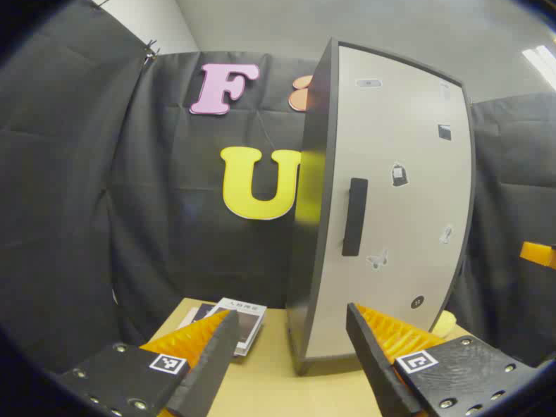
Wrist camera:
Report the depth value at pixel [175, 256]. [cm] 94.0 cm
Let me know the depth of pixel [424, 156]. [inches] 16.3 in
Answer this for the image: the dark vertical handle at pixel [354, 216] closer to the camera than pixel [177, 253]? yes
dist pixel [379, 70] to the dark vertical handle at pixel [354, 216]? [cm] 39.7 cm
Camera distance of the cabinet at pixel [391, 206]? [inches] 16.7 in
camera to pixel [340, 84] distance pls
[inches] 15.7 in
